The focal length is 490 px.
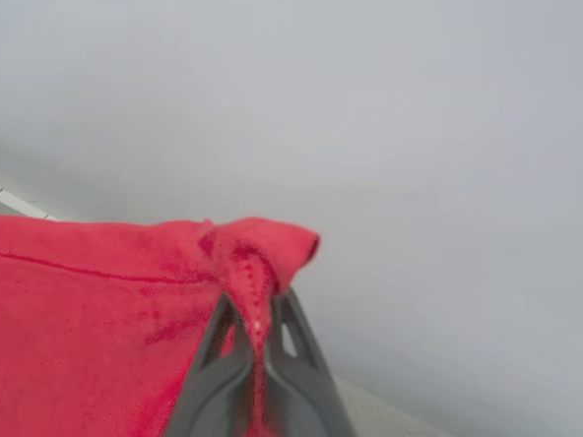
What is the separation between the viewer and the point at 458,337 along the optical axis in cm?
49.1

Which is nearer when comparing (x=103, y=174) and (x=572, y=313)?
(x=572, y=313)

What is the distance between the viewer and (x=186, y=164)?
49.1cm

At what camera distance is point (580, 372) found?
1.513 feet

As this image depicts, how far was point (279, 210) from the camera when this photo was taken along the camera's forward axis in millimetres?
479

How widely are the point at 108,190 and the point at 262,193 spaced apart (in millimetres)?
199

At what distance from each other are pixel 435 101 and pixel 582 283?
19.9 centimetres

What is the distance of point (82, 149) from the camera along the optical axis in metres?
0.531

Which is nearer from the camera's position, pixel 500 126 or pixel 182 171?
pixel 500 126

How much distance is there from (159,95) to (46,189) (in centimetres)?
24.1

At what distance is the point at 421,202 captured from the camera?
1.390 feet

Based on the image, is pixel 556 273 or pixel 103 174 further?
pixel 103 174

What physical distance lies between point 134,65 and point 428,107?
0.265 metres

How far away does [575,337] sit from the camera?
442 mm

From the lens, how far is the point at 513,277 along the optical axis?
0.432 meters

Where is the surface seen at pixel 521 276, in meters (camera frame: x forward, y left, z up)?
(0.429, -0.198, -0.050)

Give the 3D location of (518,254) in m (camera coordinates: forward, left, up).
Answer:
(0.418, -0.190, -0.031)

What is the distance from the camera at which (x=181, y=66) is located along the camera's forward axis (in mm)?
434

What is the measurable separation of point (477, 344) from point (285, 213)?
0.768 ft

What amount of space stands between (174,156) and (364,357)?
12.19 inches

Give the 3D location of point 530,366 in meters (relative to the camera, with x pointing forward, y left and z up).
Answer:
(0.478, -0.234, -0.146)
